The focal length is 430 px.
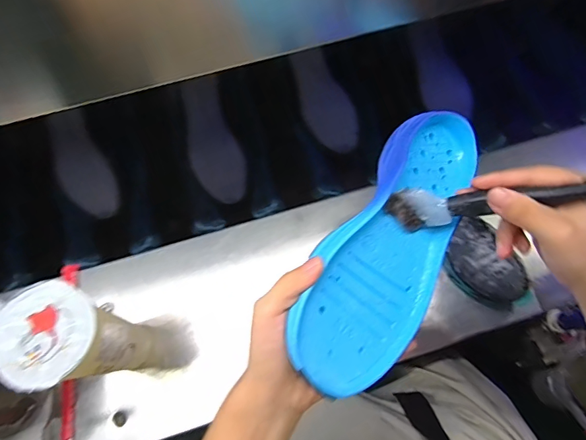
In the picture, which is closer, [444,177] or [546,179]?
[546,179]

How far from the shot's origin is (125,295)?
22.97 inches

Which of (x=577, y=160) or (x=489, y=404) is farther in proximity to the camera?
(x=577, y=160)

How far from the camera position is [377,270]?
328 millimetres

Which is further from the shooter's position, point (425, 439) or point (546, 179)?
point (425, 439)

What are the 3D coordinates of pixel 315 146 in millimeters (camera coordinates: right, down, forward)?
(36, -117, 686)

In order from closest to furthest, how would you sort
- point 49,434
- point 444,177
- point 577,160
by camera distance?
point 444,177, point 49,434, point 577,160

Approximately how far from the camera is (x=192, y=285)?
590 millimetres

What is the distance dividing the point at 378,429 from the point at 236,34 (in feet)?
1.59

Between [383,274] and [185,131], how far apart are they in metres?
0.44

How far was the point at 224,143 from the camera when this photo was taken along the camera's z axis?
65.9cm

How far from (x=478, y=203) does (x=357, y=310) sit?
11.8cm

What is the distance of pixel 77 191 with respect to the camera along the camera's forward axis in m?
0.65

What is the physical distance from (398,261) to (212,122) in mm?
419

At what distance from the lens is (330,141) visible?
0.68m

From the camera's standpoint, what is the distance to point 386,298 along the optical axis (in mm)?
325

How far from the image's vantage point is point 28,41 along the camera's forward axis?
451 mm

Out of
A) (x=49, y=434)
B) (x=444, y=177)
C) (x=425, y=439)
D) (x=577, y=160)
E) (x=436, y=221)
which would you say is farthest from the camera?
(x=577, y=160)

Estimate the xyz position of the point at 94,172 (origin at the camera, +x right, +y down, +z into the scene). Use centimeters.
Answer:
(-28.8, -6.9, 64.8)

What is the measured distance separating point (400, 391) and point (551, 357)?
21.8cm

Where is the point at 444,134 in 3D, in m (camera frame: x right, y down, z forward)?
(0.138, -0.078, 0.381)

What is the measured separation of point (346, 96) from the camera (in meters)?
0.66

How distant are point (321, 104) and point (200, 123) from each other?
0.19 m
